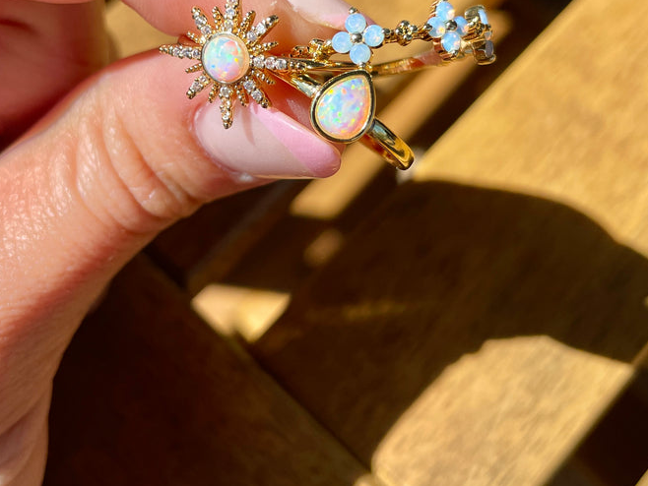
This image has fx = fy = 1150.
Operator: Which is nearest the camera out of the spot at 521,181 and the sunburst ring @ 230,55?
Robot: The sunburst ring @ 230,55
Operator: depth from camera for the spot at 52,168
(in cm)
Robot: 13.8cm
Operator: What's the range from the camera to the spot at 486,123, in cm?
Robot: 15.9cm
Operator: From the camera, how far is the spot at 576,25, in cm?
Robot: 16.3cm
